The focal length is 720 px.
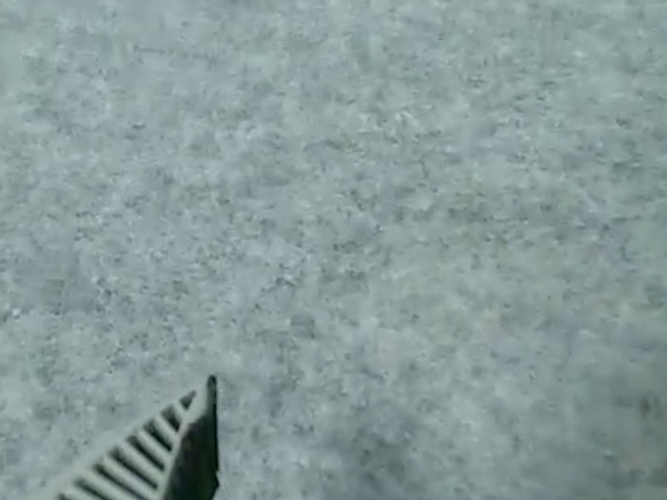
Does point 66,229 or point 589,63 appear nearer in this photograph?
point 66,229

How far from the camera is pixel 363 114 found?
0.837 ft

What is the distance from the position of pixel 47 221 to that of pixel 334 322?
0.10 m

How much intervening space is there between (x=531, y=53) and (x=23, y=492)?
220 mm

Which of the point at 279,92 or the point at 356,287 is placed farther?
the point at 279,92

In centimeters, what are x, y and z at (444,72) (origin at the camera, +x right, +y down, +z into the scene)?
(4.0, -6.3, 26.5)

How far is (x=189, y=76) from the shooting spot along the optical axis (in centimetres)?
27.0

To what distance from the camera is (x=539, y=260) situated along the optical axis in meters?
0.22

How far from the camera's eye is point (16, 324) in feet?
0.70

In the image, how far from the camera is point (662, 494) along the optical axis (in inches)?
7.14

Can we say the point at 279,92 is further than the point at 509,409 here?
Yes

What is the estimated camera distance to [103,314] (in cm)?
21.4

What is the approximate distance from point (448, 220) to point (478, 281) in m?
0.02

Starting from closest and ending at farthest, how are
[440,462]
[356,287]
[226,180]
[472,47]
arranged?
[440,462] < [356,287] < [226,180] < [472,47]

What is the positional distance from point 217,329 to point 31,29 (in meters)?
0.16

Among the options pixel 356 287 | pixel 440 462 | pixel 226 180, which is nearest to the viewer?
pixel 440 462

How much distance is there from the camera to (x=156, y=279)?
220mm

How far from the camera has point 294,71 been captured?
10.58 inches

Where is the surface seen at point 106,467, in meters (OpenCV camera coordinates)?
(-0.031, 0.030, 0.097)

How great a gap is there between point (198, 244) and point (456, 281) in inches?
3.16

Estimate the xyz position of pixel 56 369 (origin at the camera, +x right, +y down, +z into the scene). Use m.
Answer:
(-0.080, 0.035, 0.204)

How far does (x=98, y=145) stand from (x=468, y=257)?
133mm

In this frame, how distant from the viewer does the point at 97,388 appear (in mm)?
201
